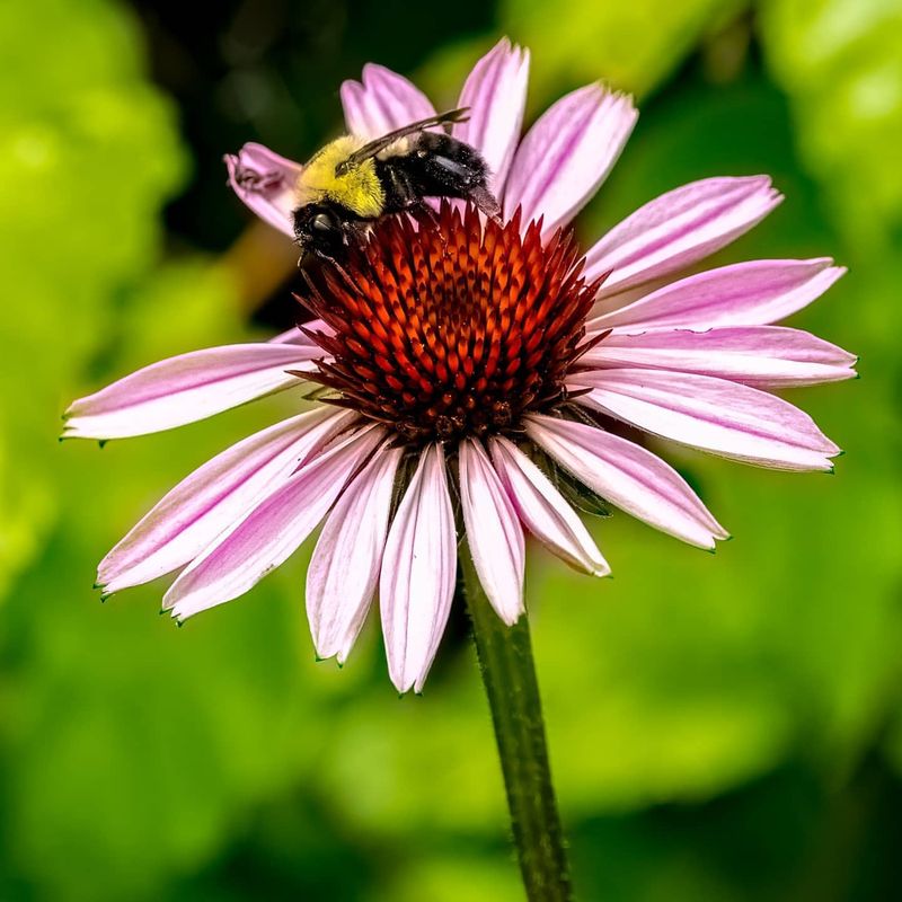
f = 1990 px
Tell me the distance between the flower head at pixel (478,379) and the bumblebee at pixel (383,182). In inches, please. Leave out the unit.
1.0

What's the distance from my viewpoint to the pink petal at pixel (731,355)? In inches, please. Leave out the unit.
7.8

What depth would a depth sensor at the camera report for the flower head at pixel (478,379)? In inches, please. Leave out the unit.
8.2

